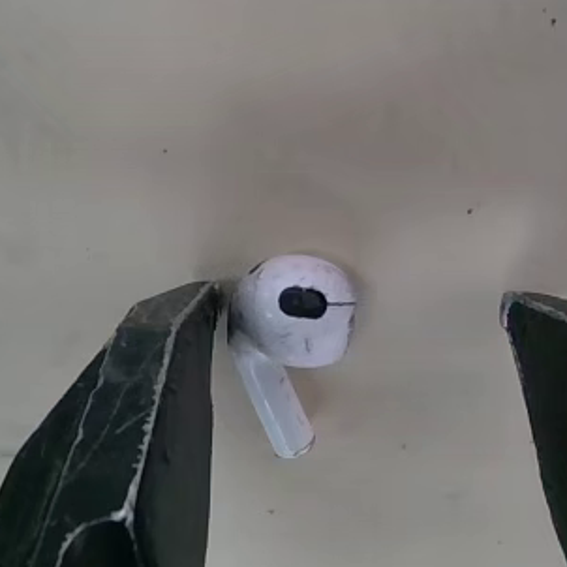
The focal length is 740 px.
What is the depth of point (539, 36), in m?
0.092
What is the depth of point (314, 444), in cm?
11.5
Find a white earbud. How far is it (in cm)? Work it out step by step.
Position in the image: (293, 303)
Opposite edges: (229, 332), (322, 365)
Apparent size = √((322 - 229)² + (365 - 332)²) = 99 px
Actual size ≈ 1.4 cm
Depth = focal length · actual size / apparent size = 740 · 1.4 / 99 = 10.5 cm
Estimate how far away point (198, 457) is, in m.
0.090
